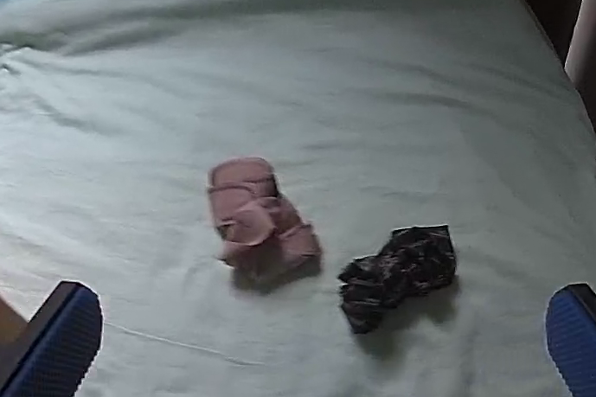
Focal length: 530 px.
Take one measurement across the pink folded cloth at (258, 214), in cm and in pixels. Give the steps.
Physical size ≈ 11.3 cm
Endpoints: (241, 158), (280, 283)
Size in the image = √((280 − 241)² + (283 − 158)²) = 131 px
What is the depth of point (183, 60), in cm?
61.2
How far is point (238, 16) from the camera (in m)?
0.649
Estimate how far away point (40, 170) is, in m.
0.523
